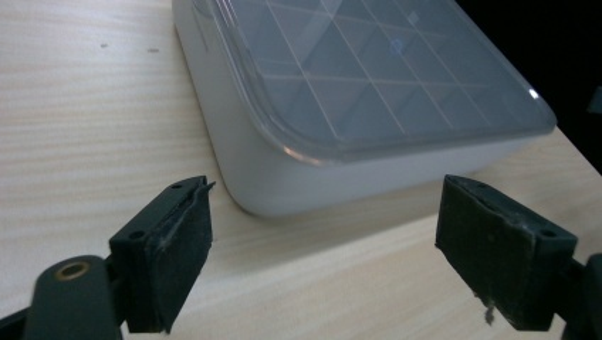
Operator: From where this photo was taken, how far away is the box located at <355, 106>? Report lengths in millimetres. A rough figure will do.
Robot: 209
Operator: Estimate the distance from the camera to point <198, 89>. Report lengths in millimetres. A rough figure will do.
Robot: 219
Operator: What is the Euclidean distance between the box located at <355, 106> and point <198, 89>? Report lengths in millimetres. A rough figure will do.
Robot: 112
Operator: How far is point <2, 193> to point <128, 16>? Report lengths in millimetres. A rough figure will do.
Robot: 171
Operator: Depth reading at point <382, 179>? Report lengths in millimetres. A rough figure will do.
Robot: 211
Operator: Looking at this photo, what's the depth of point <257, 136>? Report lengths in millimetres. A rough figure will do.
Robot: 142
